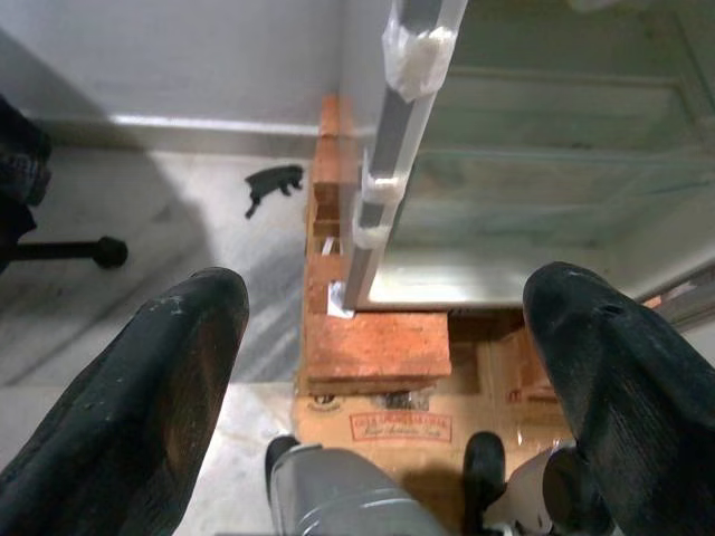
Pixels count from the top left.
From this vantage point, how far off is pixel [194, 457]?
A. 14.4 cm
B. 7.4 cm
B
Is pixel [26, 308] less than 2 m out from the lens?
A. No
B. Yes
B
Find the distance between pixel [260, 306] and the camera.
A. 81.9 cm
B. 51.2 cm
A
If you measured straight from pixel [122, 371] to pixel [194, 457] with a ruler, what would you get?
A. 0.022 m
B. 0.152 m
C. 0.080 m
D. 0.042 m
A
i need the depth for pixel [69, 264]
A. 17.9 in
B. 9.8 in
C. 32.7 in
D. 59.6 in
C
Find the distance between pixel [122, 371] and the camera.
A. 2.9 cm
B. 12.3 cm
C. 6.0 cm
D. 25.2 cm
C
